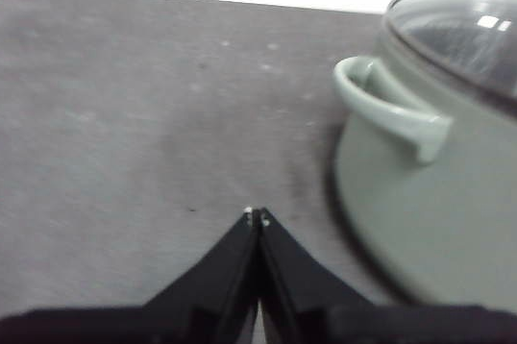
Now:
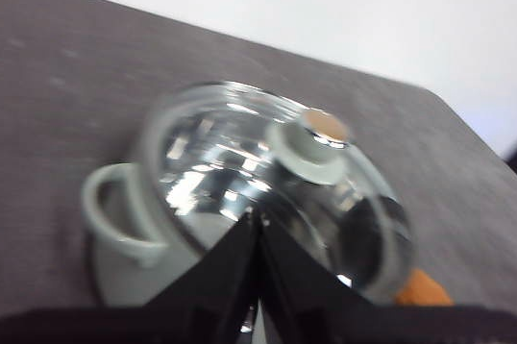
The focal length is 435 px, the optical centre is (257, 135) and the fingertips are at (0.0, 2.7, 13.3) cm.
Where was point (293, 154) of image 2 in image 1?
out of view
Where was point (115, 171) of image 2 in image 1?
[359, 63]
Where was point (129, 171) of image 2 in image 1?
[376, 63]
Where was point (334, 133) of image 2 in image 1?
out of view
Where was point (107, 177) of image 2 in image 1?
[353, 68]
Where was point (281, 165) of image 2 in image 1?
out of view
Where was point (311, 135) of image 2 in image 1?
out of view
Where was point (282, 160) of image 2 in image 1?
out of view
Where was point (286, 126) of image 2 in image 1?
out of view
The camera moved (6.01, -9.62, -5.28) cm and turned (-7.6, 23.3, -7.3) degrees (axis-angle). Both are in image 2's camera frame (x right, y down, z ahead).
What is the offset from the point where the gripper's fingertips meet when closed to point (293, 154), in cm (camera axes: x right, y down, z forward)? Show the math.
Same point in image 1: out of view, so can't triangulate
Estimated depth ≈ 32.1 cm
Right of the camera = (x − centre x) × depth ÷ focal length = (293 − 257) × 32.1 ÷ 435 = 2.7 cm
Down from the camera = (y − centre y) × depth ÷ focal length = (154 − 135) × 32.1 ÷ 435 = 1.4 cm
From the fingertips = (right, down, depth) − fingertips = (2.7, 1.4, 32.1) − (0.0, 2.7, 13.3) = (2.7, -1.3, 18.8) cm
Between the fingers? no
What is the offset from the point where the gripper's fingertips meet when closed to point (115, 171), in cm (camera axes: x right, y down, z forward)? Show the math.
Same point in image 1: (359, 63)
Lens distortion: small
Corrected for the turn = (359, 63) rotated by (7.6, -23.3, 7.3) degrees = (192, 6)
Parallax in y = 6 − 171 = -165 px
Pixels from centre = 6 − 135 = -129 px
Depth = (focal length × move down − pixels from centre × move ahead) ÷ parallax = (435 × (-9.62) − (-129) × (-5.28)) ÷ (-165) = (-4184.7 − 681.12) ÷ (-165) = -4865.82 ÷ (-165) = 29.5 cm
Right of the camera = (x − centre x) × depth ÷ focal length = (115 − 257) × 29.5 ÷ 435 = -9.6 cm
Down from the camera = (y − centre y) × depth ÷ focal length = (171 − 135) × 29.5 ÷ 435 = 2.4 cm
From the fingertips = (right, down, depth) − fingertips = (-9.6, 2.4, 29.5) − (0.0, 2.7, 13.3) = (-9.6, -0.3, 16.2) cm
Between the fingers? no
